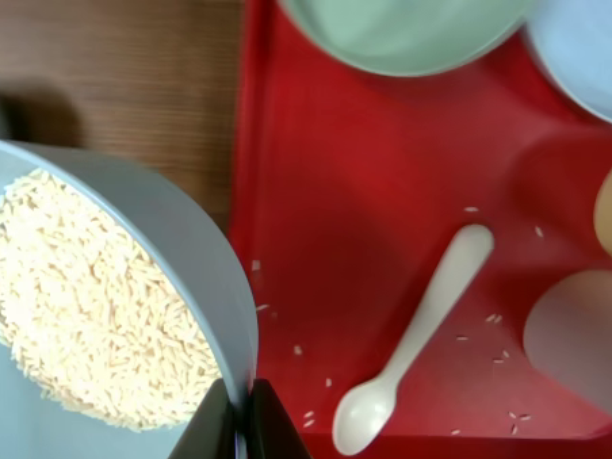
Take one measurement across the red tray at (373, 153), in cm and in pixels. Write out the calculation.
Actual size ≈ 21.8 cm
Opposite edges: (232, 229), (603, 253)
Size in the image = √((603 − 232)² + (253 − 229)²) = 372 px
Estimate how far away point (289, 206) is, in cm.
23.9
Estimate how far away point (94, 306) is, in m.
0.13
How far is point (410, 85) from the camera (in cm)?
22.3
